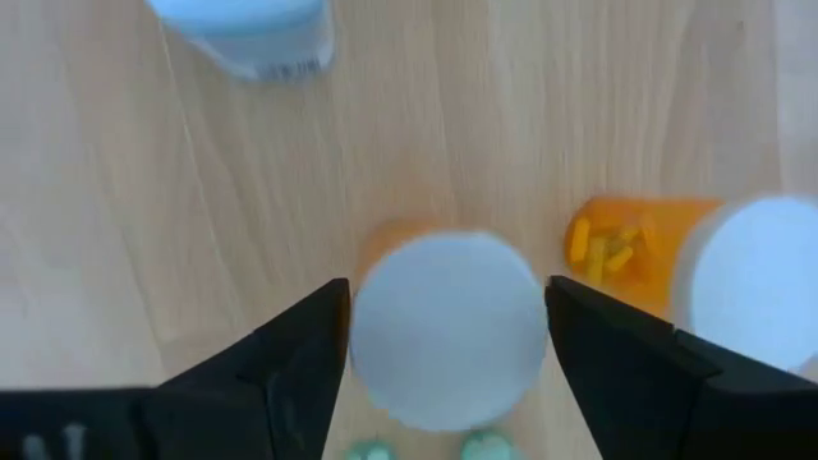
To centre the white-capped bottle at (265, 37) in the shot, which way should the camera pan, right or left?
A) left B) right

A

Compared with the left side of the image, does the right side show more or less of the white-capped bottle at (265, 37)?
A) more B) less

B

